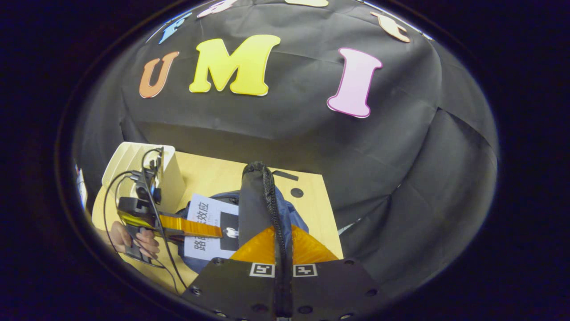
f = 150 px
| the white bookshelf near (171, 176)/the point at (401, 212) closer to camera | white bookshelf near (171, 176) |
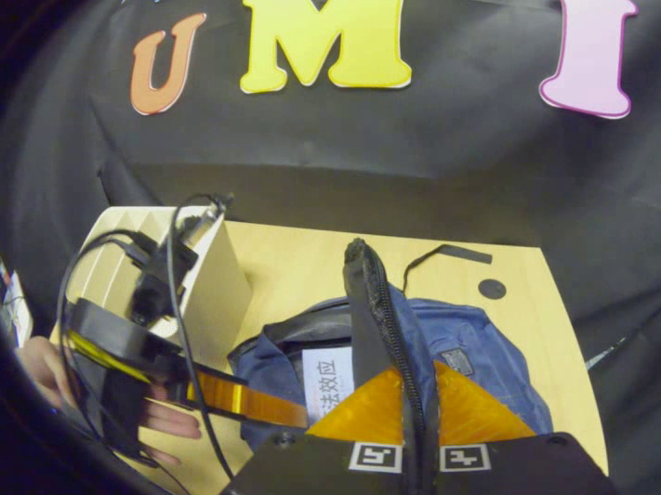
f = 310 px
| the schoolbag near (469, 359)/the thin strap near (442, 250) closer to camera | schoolbag |
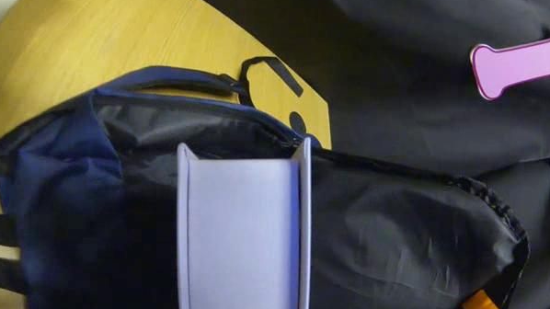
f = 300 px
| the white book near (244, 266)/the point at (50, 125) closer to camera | white book near (244, 266) |
